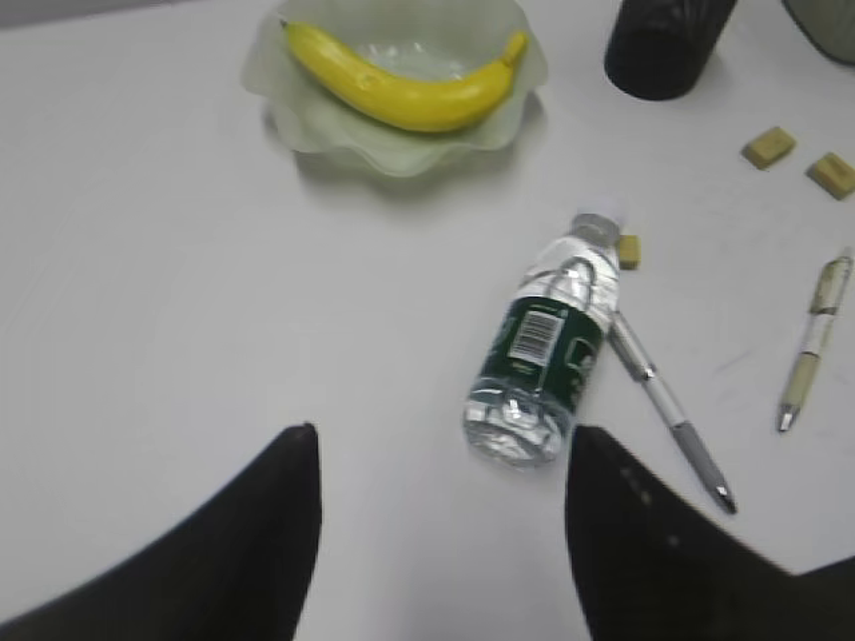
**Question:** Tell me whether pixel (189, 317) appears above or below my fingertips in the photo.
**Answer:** above

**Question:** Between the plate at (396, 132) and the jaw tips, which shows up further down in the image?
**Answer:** the jaw tips

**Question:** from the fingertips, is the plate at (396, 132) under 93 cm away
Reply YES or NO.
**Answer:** YES

